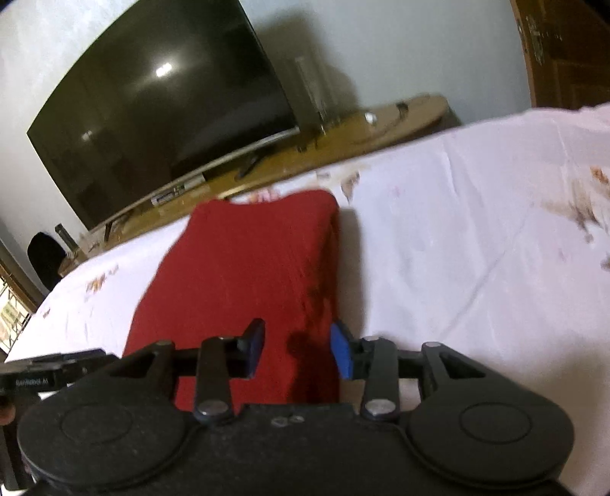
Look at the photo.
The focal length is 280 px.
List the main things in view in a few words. Television, wooden stand, red cloth, bedsheet, door, black gripper
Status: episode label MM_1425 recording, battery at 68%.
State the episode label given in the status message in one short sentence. The episode label is MM_1425.
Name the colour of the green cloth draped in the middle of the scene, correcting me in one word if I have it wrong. Red
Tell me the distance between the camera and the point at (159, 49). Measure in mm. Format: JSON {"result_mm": 655}
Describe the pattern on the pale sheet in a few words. Scattered brownish floral print
